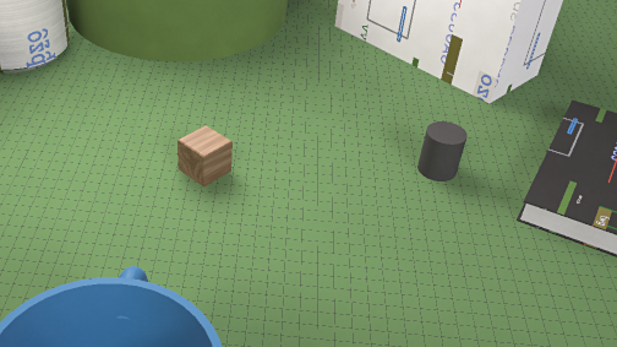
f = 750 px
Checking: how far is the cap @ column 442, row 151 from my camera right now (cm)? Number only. 48.8
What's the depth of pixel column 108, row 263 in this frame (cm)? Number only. 41.3
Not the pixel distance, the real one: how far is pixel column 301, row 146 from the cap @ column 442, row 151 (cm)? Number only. 9.4
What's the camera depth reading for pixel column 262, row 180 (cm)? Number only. 48.6
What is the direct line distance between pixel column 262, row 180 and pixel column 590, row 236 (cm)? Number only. 19.9
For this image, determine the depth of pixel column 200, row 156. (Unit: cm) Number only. 46.2
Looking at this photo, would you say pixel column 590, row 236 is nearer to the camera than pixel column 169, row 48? yes
